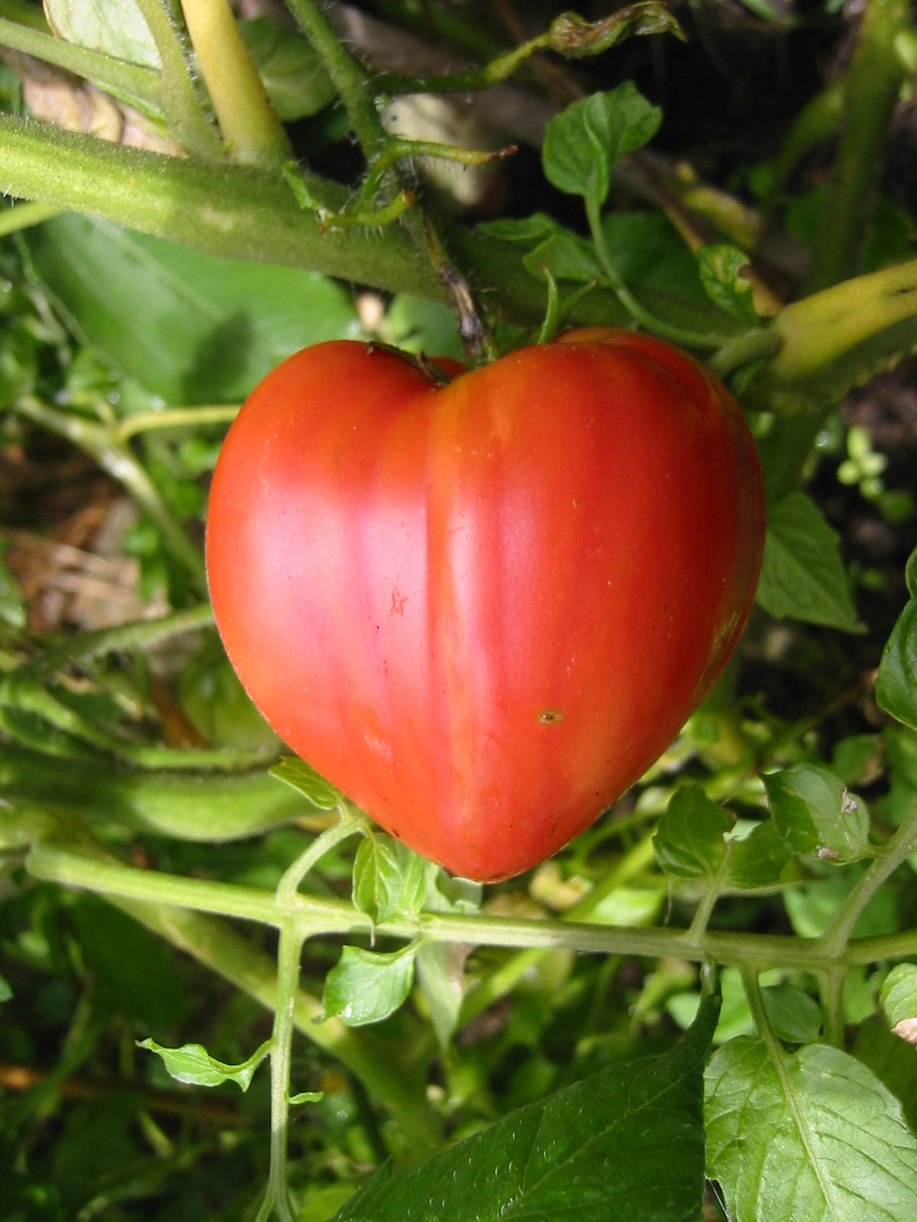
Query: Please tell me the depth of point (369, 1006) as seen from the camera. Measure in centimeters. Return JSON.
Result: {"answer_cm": 23.0}
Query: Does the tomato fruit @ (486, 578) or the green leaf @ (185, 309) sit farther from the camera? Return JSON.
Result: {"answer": "green leaf"}
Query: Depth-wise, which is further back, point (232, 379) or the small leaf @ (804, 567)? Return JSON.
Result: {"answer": "point (232, 379)"}
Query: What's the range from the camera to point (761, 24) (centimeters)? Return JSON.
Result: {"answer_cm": 33.4}
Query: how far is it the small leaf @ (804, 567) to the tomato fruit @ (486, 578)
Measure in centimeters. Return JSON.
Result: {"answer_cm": 8.4}
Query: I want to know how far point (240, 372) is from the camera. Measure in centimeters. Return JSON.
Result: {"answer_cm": 31.9}
